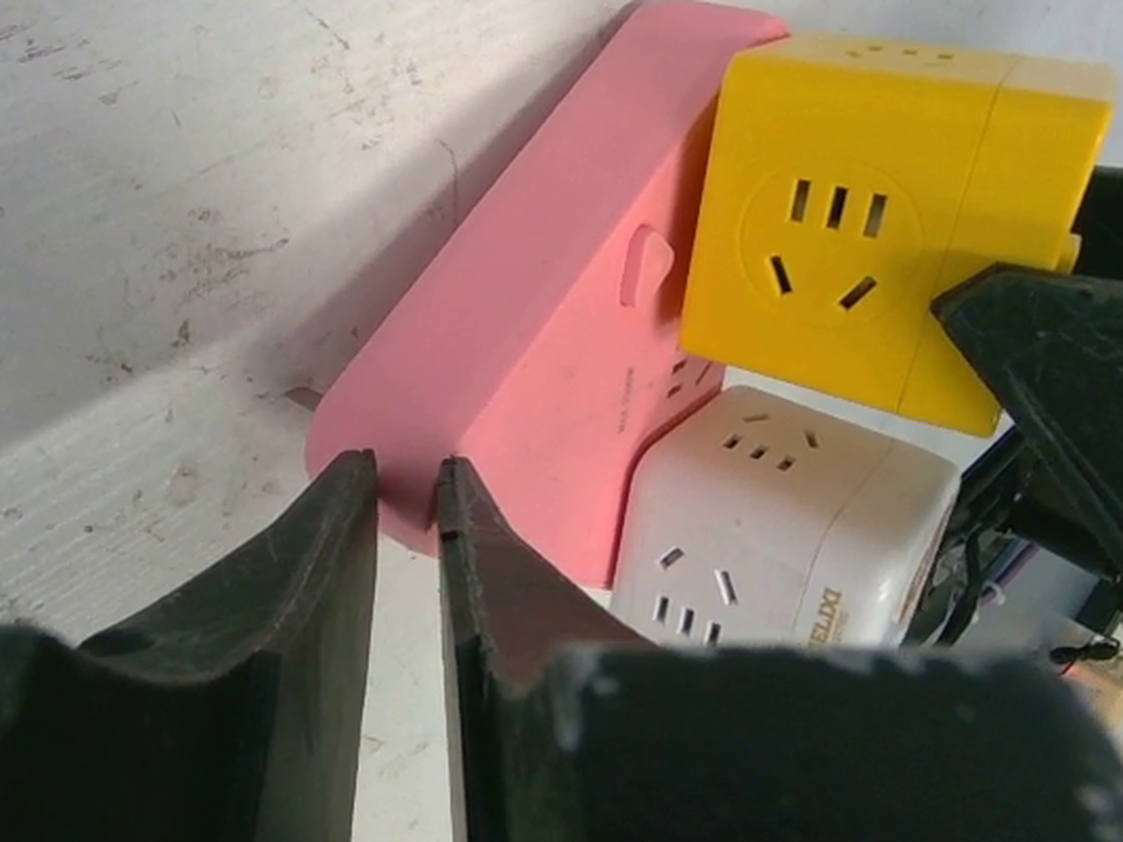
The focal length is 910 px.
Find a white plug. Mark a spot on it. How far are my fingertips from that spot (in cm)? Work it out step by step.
Where the fingertips would meet: pixel (406, 472), depth: about 14.9 cm
White plug: pixel (790, 505), depth: about 18.3 cm
Forward = object depth - fingertip depth = 18.3 - 14.9 = 3.4 cm
Right of the fingertips: about 7.7 cm
Down from the fingertips: about 1.1 cm
Straight-line distance = sqrt(forward^2 + right^2 + down^2) = sqrt(3.4^2 + 7.7^2 + 1.1^2) = 8.5 cm
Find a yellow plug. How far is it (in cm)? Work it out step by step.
Location: (901, 160)
Opposite edges: (842, 396), (930, 47)
Span in pixels = sqrt((930 - 842)^2 + (396 - 47)^2) = 360 px
Physical span: about 6.4 cm
Depth = focal length * physical span / span in pixels = 910 * 6.4 / 360 = 16.2 cm
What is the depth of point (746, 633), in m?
0.19
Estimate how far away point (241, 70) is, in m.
0.15
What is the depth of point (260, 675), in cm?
6.3
